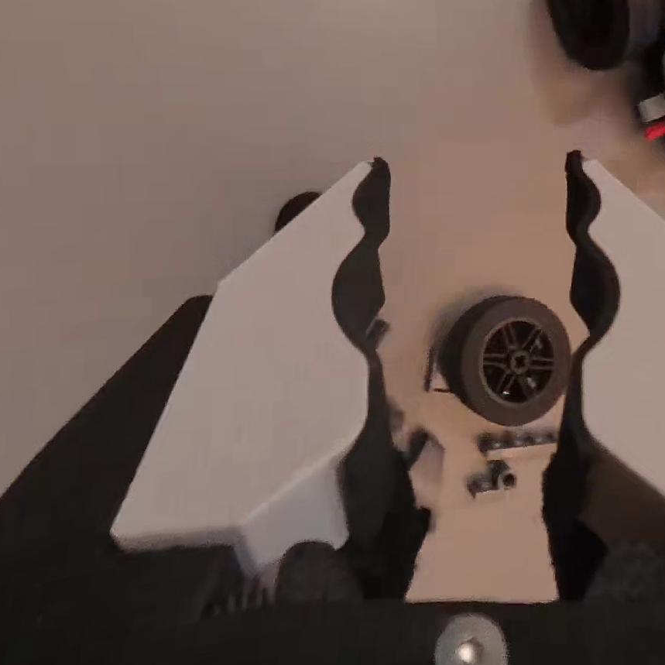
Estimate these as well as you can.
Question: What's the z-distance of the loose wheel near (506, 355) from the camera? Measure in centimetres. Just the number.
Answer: 20.5

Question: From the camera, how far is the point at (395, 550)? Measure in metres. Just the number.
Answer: 0.227

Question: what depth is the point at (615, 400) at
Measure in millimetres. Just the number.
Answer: 73

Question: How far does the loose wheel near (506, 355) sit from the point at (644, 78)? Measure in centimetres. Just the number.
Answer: 11.8

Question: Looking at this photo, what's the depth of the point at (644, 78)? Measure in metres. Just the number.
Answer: 0.204

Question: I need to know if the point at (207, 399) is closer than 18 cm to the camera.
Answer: yes

